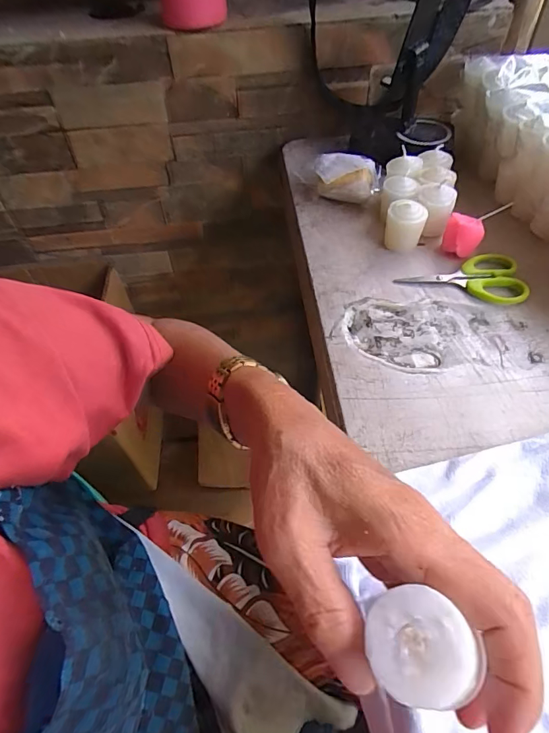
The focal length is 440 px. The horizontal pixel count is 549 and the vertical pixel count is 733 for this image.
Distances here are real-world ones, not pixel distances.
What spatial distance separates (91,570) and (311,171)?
47.0cm

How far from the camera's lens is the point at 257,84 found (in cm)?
59.6

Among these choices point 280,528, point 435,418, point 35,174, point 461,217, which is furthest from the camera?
point 35,174

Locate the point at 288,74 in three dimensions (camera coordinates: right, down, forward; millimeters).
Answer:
(19, -390, 594)

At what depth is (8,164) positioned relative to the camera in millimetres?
655

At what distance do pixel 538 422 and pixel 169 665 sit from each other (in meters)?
0.34

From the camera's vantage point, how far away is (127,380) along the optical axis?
29.3 cm

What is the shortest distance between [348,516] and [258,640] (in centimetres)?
30.3

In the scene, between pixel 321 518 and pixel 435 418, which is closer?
pixel 321 518

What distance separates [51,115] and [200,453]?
60.7cm

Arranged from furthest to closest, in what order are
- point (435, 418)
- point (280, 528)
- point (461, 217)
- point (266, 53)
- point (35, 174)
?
1. point (35, 174)
2. point (266, 53)
3. point (461, 217)
4. point (435, 418)
5. point (280, 528)

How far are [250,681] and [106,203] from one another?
674 mm

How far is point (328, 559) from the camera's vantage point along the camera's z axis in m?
0.16

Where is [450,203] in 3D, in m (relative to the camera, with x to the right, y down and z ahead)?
(0.175, -0.162, 0.443)

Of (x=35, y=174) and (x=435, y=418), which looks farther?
(x=35, y=174)

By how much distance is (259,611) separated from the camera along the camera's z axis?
41.2 centimetres

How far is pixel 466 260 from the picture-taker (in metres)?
0.44

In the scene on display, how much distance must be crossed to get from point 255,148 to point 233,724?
0.69 m

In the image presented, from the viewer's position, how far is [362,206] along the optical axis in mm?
517

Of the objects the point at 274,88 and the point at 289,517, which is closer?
the point at 289,517

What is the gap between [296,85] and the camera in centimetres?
60.7

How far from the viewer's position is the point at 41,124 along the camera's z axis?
0.61 metres

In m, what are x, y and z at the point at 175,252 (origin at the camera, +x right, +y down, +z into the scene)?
(-0.175, -0.202, 0.788)
